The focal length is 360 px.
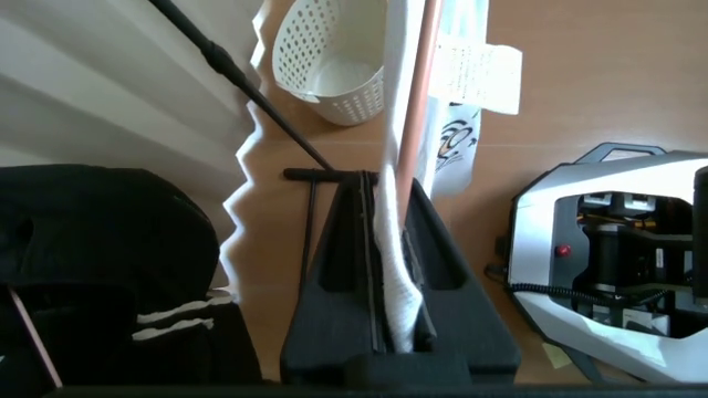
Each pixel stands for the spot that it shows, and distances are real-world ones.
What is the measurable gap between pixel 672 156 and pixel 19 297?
1.247 metres

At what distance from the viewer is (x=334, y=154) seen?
136.5cm

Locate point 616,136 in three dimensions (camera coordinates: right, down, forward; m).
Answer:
(0.871, -0.205, 1.145)

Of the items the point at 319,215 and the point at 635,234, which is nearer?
the point at 635,234

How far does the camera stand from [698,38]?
3.721 ft

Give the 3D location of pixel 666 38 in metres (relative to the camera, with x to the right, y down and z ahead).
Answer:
(1.046, -0.533, 1.158)

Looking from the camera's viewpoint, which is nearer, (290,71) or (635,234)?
(635,234)

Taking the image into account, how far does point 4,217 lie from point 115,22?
60.8cm

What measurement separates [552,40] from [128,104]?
1360mm

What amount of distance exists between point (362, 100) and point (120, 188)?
787 millimetres

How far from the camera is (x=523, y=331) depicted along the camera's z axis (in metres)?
1.073

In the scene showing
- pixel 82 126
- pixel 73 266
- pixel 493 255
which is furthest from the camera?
pixel 493 255

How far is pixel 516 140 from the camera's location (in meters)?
1.224

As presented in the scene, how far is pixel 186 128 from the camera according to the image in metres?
1.066

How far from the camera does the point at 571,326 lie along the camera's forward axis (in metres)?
0.906

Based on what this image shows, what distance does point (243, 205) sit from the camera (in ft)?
4.618

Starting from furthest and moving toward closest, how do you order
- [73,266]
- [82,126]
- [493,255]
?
[493,255], [82,126], [73,266]

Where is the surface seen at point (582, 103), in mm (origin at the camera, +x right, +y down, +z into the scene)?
(787, -325, 1190)

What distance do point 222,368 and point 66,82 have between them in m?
0.646

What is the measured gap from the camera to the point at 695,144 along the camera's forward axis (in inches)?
42.71

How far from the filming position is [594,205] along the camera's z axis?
973 mm

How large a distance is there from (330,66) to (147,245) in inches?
43.66

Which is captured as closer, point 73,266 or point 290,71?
point 73,266
